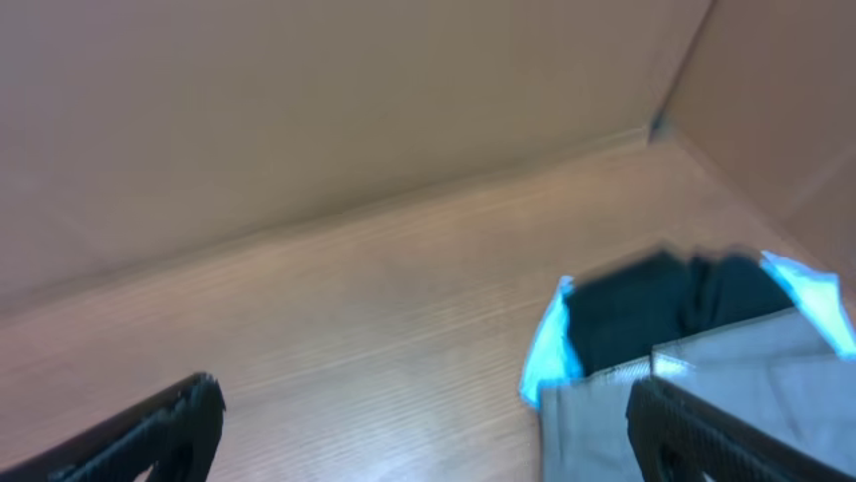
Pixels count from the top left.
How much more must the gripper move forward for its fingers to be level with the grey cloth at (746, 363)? About 0.179 metres
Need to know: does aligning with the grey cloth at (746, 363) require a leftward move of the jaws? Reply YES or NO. NO
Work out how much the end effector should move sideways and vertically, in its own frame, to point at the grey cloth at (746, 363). 0.235 metres right, 0.142 metres down
